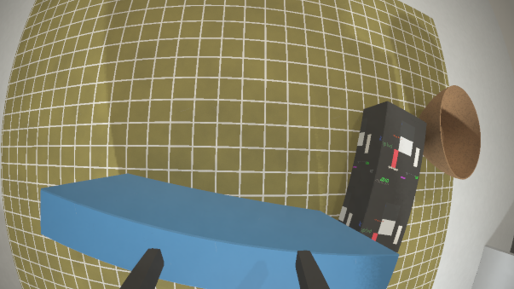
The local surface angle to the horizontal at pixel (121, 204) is 90°.
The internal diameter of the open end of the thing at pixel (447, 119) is 13.8 cm.
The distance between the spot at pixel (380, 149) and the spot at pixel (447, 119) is 21.9 cm.
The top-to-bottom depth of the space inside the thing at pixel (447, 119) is 7.0 cm.
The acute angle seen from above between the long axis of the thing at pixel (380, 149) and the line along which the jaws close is 74°.
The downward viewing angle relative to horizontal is 81°.
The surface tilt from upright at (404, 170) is 90°.
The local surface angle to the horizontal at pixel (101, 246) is 0°.
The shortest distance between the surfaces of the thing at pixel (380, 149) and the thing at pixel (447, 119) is 1.0 cm.
